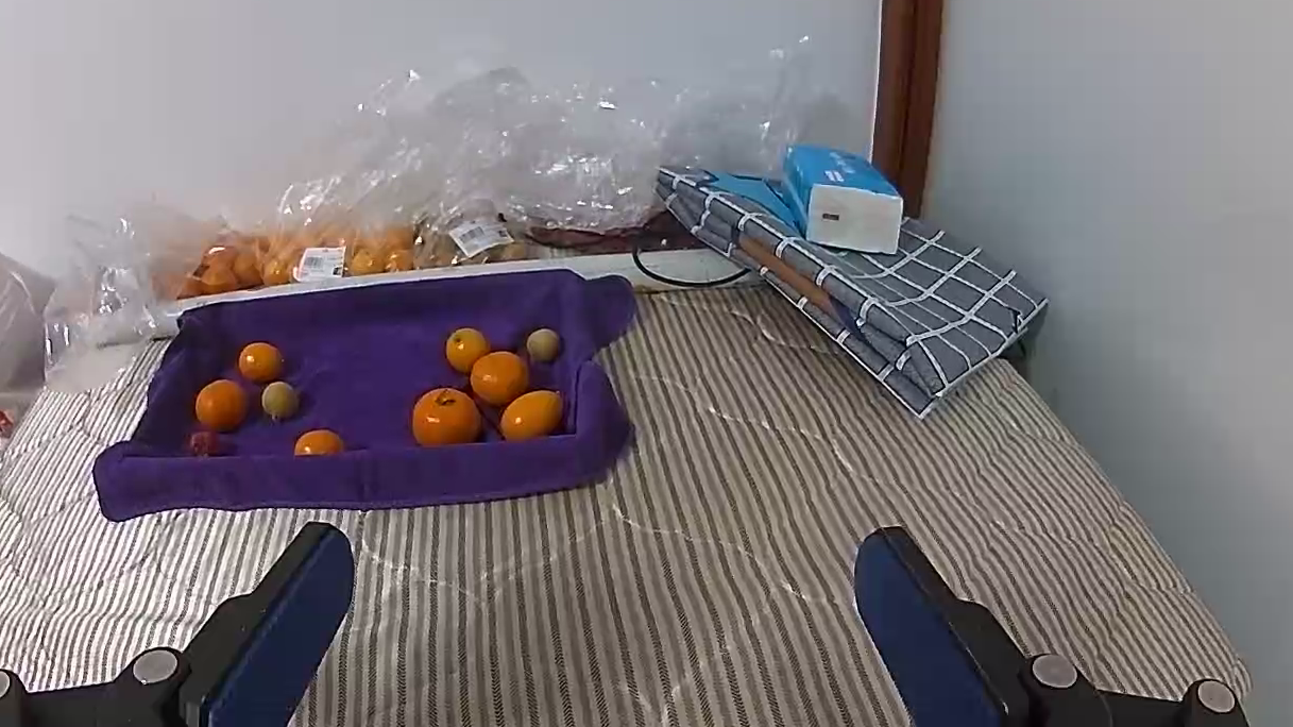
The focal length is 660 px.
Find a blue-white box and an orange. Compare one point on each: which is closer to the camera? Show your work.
Blue-white box: pixel (843, 200), depth ≈ 52.9 cm
Orange: pixel (446, 416), depth ≈ 39.2 cm
Comparison: 39.2 < 52.9
Closer to the camera: orange
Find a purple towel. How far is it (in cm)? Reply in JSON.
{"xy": [364, 353], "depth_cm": 50.1}
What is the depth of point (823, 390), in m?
0.454
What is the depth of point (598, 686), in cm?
28.0
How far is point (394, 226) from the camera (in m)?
0.617
